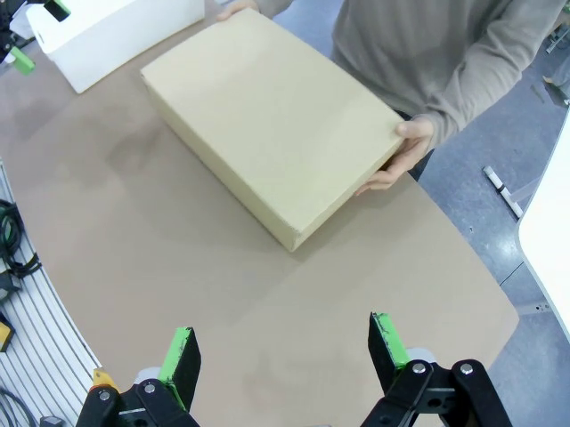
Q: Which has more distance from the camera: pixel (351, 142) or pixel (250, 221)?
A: pixel (250, 221)
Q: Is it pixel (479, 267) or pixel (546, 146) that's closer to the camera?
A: pixel (479, 267)
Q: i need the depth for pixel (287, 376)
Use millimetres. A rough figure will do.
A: 433
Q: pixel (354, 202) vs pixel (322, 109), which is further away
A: pixel (354, 202)
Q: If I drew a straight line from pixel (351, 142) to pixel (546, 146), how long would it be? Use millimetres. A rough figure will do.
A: 2367
